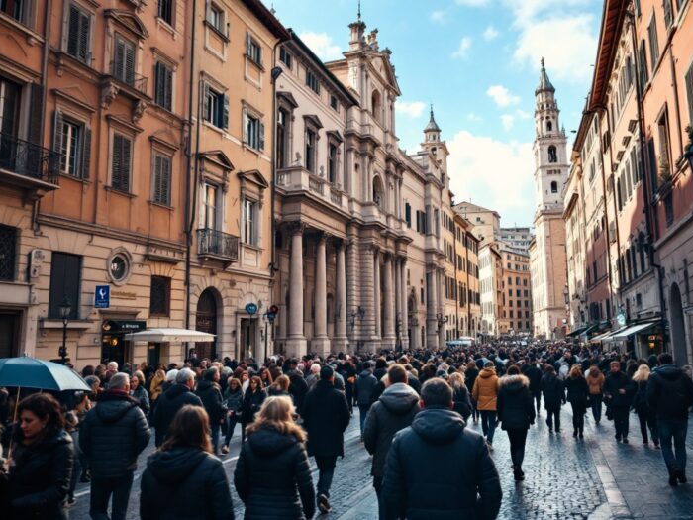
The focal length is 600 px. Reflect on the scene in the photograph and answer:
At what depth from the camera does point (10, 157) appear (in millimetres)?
14723

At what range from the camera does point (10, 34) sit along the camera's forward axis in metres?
15.0

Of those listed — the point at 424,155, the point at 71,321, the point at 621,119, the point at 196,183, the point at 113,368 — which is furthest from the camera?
the point at 424,155

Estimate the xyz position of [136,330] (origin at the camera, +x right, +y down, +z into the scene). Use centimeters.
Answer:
(-646, 216, 1835)

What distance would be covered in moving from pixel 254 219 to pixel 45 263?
1211cm

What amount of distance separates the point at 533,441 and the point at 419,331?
4141cm

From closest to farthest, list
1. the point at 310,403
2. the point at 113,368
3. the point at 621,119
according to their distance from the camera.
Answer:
the point at 310,403 → the point at 113,368 → the point at 621,119

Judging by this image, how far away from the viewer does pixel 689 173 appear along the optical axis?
15.7 m

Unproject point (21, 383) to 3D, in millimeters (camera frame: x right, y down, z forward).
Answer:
(-3657, 1391, 6727)

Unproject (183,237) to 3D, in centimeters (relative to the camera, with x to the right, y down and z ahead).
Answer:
(-587, -82, 2154)

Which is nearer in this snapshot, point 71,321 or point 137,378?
point 137,378

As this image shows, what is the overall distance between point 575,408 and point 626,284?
1668 cm

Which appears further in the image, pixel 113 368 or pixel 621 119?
pixel 621 119

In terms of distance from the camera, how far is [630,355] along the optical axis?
24.8 m

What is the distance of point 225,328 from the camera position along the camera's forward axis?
24.2 meters

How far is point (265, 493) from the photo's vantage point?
4.42 m

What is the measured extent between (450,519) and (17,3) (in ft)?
55.9

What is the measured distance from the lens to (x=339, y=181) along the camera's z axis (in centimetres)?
3888

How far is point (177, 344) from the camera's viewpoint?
2077cm

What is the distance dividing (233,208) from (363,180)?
741 inches

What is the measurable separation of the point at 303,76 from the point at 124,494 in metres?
31.0

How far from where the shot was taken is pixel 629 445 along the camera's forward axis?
12.4 m

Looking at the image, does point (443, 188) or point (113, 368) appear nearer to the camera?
point (113, 368)
